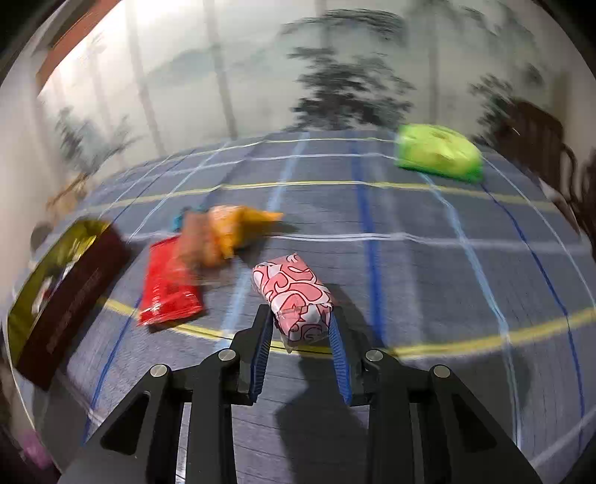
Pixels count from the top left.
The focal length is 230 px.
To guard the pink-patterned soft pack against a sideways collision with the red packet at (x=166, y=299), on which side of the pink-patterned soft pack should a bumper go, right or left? left
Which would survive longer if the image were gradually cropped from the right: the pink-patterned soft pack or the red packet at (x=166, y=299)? the red packet
